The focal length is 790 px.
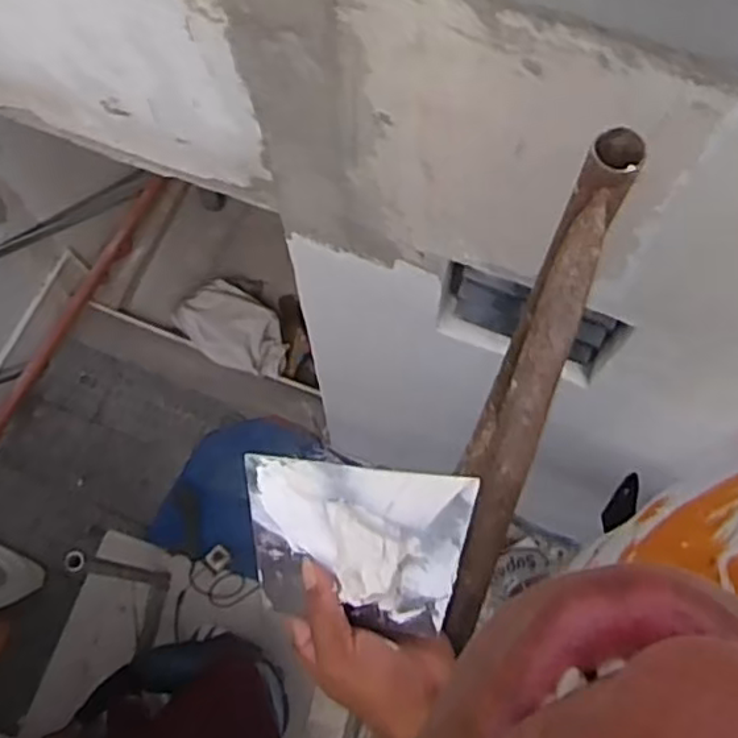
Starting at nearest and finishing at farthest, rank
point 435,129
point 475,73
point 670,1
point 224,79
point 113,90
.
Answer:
point 670,1 < point 475,73 < point 435,129 < point 224,79 < point 113,90

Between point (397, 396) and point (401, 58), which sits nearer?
point (401, 58)

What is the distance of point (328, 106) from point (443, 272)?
1.503 feet

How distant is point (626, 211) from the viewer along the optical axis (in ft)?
3.460

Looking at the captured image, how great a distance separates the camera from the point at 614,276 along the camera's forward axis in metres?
1.241

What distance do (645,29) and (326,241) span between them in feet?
3.019

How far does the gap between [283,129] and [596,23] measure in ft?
2.006

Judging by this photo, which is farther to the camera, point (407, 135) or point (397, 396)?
point (397, 396)

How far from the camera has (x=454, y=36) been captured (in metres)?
0.880

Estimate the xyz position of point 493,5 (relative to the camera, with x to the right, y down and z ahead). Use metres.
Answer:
(0.128, -0.374, 0.808)

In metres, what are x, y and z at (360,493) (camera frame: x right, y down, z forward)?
(-0.005, 0.078, 0.493)

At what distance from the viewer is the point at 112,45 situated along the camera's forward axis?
1249 mm

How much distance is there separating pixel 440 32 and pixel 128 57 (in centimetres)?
61.8

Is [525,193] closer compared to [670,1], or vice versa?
[670,1]

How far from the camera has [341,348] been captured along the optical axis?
2.395m

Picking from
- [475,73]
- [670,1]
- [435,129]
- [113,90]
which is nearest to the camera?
[670,1]

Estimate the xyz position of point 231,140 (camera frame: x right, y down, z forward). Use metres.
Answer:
(-0.236, -0.392, 1.347)

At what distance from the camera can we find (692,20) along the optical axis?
728mm

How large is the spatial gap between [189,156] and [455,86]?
0.687 meters

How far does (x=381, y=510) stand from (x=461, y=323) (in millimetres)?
1332

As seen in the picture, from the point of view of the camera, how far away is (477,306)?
5.661 feet

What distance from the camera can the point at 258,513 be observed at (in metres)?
0.515

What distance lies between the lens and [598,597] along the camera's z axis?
12.7cm
